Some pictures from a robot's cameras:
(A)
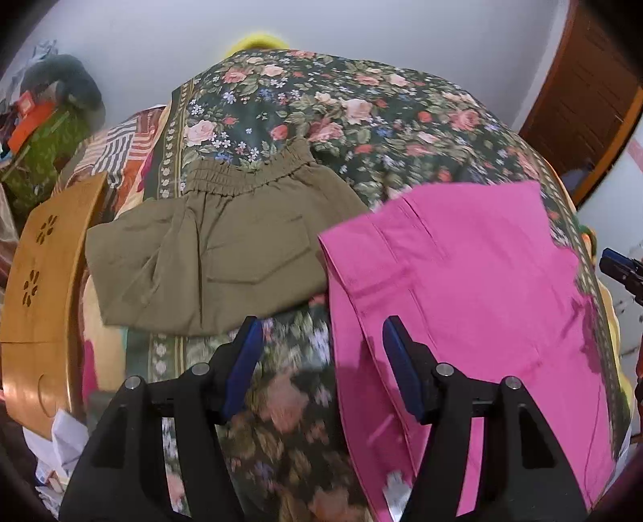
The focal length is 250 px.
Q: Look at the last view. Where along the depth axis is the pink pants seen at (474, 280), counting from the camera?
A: ~0.168 m.
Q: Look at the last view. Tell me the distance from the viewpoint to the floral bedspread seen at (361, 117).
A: ~0.354 m.
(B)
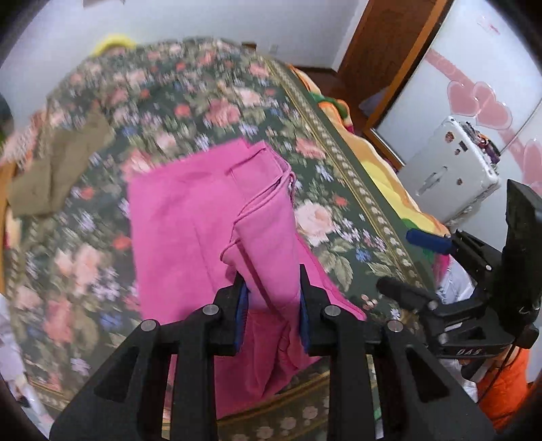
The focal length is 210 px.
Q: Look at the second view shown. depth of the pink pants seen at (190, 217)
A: ~0.182 m.
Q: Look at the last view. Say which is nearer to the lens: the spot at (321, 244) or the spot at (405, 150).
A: The spot at (321, 244).
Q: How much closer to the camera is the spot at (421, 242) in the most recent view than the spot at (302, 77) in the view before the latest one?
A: 0.173 m.
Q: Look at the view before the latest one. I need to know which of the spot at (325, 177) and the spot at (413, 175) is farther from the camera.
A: The spot at (325, 177).
